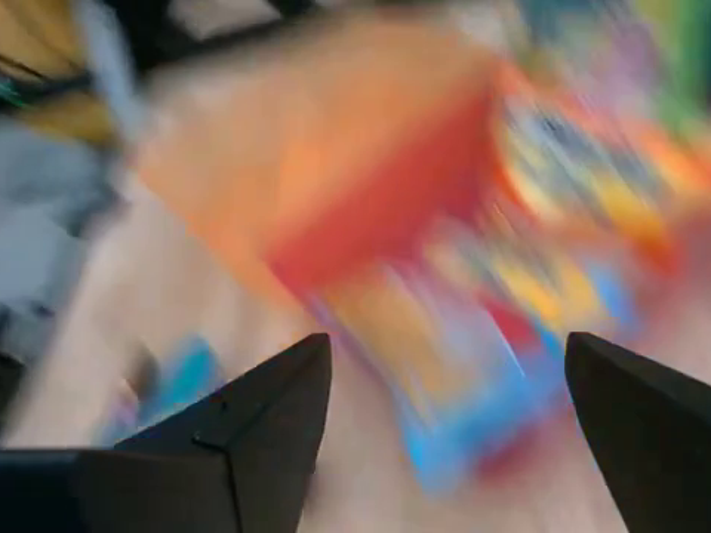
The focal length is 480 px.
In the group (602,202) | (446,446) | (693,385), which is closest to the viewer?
(693,385)

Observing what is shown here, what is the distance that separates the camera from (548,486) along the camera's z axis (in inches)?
8.96

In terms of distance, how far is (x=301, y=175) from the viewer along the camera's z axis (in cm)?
44.0

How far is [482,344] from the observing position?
0.673 ft

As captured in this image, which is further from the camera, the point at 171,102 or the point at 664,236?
the point at 171,102

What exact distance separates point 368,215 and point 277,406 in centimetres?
25.3

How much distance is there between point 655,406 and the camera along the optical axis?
0.228ft

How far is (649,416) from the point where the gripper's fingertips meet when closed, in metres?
0.04

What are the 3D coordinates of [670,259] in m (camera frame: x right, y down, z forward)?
(0.152, -0.003, 0.215)

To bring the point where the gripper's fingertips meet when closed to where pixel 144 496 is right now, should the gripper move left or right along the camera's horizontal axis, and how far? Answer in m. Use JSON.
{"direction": "left", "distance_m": 0.040}

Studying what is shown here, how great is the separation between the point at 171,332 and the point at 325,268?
144 millimetres

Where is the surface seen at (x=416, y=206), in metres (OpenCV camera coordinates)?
(0.044, -0.043, 0.338)

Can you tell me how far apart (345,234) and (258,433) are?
9.92 inches

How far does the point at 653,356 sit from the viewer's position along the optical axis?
0.822 feet

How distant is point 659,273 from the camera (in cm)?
21.3

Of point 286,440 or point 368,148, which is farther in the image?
point 368,148

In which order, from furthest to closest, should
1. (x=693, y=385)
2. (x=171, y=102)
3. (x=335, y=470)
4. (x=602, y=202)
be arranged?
(x=171, y=102) → (x=335, y=470) → (x=602, y=202) → (x=693, y=385)

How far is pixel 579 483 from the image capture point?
0.22 meters

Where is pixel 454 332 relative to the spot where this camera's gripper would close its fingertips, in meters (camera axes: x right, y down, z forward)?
(0.023, 0.011, 0.103)

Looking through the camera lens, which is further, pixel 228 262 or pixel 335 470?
pixel 228 262

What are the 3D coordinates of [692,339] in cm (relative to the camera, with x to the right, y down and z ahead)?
(18.9, 4.1, 24.8)

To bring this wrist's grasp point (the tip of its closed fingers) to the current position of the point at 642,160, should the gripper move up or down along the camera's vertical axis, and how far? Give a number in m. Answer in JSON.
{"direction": "up", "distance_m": 0.069}

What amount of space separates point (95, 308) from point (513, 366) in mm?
361

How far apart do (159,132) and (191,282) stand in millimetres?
248

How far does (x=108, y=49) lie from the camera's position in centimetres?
56.2

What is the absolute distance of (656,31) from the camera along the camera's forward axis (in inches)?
9.14

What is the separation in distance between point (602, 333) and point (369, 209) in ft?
0.55
